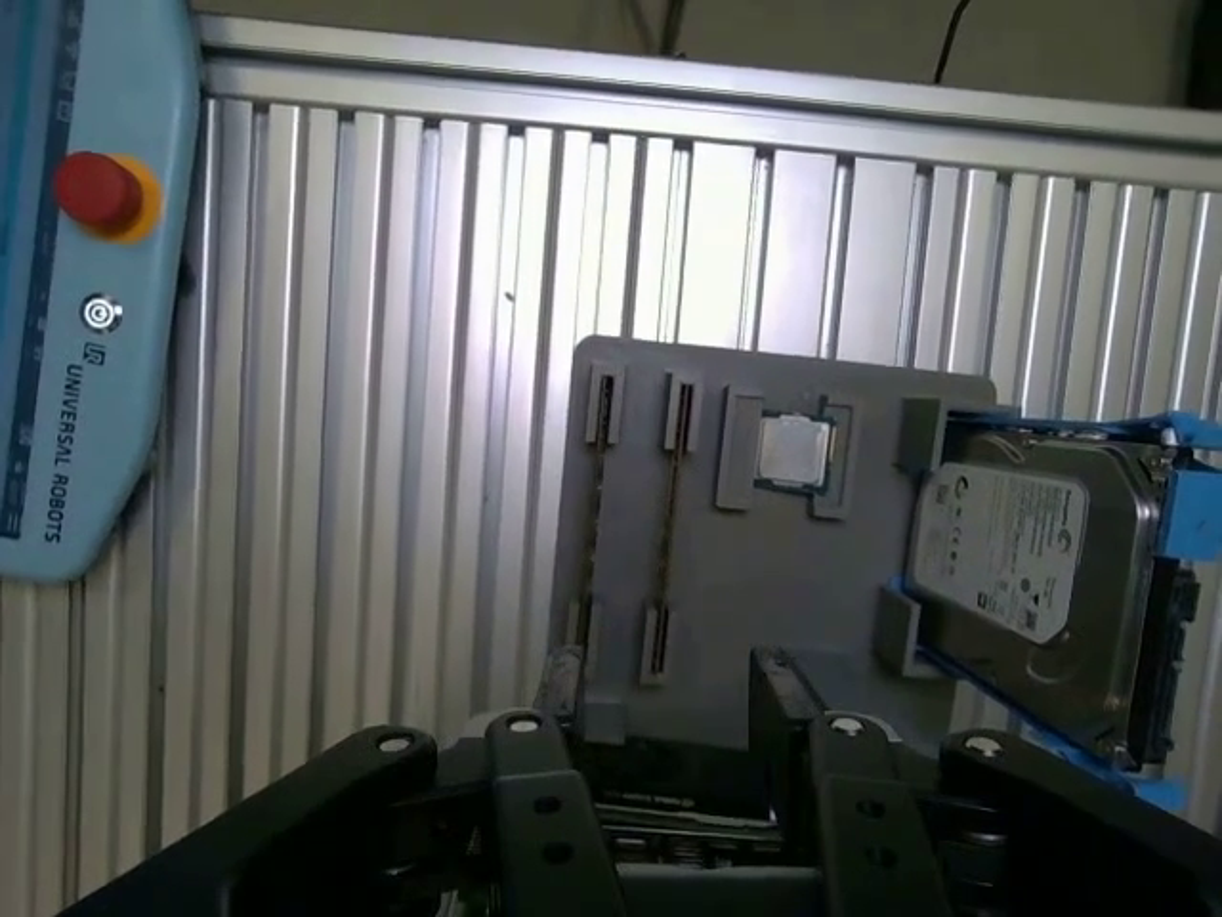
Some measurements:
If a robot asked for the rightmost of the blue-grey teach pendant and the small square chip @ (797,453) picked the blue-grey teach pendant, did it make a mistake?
yes

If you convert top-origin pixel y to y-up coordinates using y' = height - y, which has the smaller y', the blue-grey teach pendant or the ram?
the ram

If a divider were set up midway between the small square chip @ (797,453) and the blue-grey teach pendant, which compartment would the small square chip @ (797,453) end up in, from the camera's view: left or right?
right

